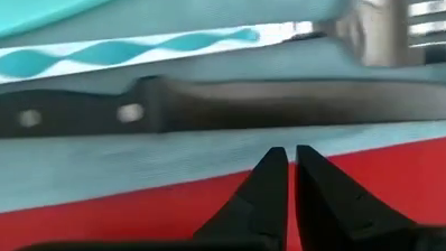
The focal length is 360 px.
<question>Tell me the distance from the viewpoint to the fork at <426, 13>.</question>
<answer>roughly 0.110 m</answer>
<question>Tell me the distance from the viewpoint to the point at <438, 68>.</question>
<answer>roughly 0.112 m</answer>
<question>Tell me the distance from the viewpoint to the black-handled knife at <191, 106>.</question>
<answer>roughly 0.130 m</answer>
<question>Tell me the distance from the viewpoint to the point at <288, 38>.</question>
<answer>roughly 0.121 m</answer>
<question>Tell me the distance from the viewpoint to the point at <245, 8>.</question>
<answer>roughly 0.122 m</answer>
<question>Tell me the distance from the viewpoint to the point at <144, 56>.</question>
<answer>roughly 0.132 m</answer>
